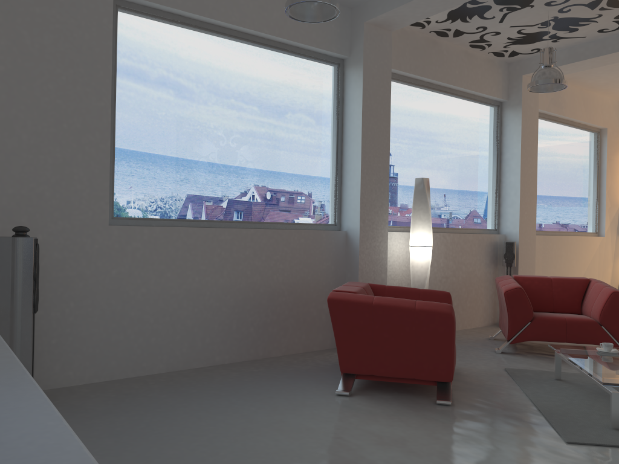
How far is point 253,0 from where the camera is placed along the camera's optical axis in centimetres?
486

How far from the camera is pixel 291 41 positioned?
16.9 ft

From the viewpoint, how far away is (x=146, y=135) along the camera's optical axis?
4.42 m

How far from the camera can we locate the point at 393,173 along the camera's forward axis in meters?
6.13

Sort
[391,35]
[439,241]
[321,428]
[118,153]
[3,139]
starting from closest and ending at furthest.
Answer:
[321,428] < [3,139] < [118,153] < [391,35] < [439,241]

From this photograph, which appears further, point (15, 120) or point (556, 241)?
point (556, 241)

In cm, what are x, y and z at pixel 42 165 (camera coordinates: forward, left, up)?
(385, 192, 48)

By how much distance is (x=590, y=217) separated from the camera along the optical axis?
8.83 m

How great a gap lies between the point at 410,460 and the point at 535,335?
300cm

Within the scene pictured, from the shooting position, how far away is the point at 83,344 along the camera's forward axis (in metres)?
4.03

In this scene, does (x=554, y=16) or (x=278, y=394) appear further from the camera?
(x=554, y=16)

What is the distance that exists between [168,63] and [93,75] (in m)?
0.69

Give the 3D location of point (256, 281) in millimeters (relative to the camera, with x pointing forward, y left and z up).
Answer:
(4917, 485, -452)

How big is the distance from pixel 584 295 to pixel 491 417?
9.79 feet

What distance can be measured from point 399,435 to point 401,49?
4.34 metres

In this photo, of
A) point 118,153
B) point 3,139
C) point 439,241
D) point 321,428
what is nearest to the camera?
point 321,428

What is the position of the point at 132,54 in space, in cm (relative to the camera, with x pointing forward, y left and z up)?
(434, 144, 144)

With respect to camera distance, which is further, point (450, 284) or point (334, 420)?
point (450, 284)

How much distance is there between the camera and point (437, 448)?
297cm

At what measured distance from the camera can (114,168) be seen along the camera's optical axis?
14.0 ft

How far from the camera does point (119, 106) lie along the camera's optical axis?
4293 mm

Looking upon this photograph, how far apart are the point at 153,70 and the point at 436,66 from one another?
135 inches

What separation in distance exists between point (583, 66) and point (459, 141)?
68.7 inches
